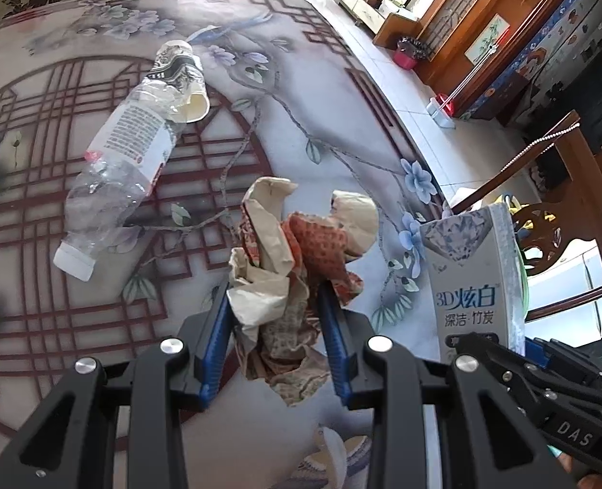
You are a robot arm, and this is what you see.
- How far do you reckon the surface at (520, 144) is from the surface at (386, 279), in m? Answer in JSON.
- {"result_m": 3.555}
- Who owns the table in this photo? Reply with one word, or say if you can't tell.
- Unknown
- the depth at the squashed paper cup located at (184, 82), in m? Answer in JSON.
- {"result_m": 0.219}
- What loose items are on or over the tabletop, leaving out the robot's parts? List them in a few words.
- plastic bottle, squashed paper cup, crumpled paper, printed box
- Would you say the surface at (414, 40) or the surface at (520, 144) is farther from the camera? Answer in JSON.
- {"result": "surface at (520, 144)"}
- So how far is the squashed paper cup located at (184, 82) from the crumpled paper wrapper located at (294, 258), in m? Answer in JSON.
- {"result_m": 0.214}
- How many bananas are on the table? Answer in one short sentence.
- There are no bananas on the table.
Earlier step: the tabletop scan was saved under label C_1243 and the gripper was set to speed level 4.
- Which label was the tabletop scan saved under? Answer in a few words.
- label C_1243
